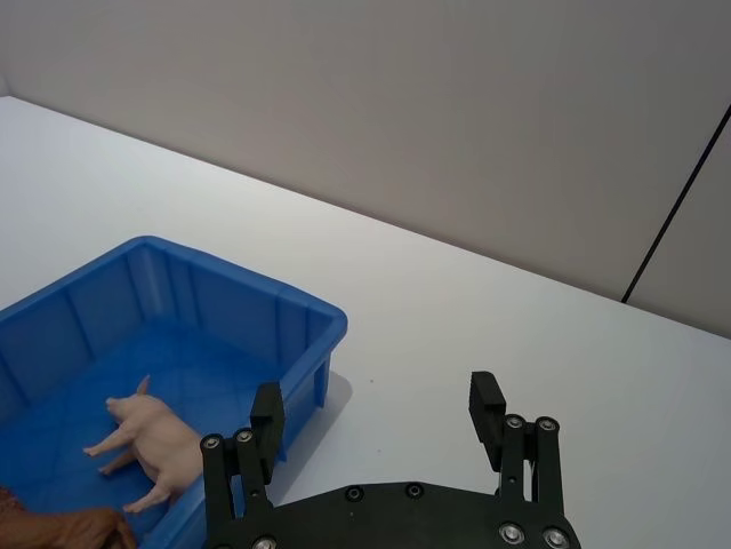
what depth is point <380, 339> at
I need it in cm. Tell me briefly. About 36.9 cm.
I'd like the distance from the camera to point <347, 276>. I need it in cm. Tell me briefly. 43.3 cm or so.
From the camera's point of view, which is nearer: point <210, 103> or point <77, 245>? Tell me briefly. Point <77, 245> is nearer.
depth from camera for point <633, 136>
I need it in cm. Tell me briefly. Maybe 41.0 cm.
